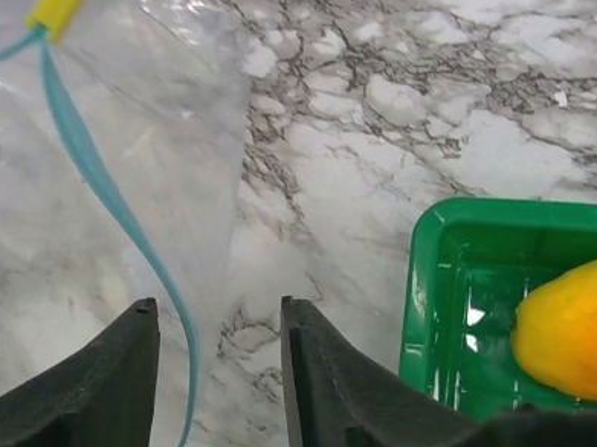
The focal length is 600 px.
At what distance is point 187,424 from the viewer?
32.6 cm

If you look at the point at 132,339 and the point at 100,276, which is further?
the point at 100,276

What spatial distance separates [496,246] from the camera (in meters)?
0.272

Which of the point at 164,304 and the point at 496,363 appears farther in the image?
the point at 164,304

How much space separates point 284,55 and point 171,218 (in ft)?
0.400

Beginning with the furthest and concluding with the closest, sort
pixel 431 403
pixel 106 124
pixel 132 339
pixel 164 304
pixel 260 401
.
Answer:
pixel 106 124
pixel 164 304
pixel 260 401
pixel 132 339
pixel 431 403

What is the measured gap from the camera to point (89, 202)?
0.384 metres

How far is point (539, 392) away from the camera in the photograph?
279 millimetres

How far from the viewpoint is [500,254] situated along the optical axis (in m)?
0.280

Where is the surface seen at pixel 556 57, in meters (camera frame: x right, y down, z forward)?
(0.133, -0.086, 0.323)

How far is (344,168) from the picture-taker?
0.340 metres

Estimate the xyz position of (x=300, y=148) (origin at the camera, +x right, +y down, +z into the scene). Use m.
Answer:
(0.000, -0.043, 0.351)

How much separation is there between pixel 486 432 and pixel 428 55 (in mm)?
332

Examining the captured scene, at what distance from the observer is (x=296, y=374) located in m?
0.113

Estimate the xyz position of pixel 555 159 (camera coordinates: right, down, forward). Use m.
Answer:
(0.127, -0.032, 0.309)

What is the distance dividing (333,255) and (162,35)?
0.197 meters

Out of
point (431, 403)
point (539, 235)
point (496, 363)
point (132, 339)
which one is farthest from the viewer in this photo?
point (496, 363)

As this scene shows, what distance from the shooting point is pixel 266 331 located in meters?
0.327

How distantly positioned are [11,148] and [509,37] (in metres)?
0.334

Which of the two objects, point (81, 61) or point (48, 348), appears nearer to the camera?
point (48, 348)

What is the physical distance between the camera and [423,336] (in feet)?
0.795

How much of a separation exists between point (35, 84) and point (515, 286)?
1.150ft

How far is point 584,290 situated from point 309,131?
174 mm
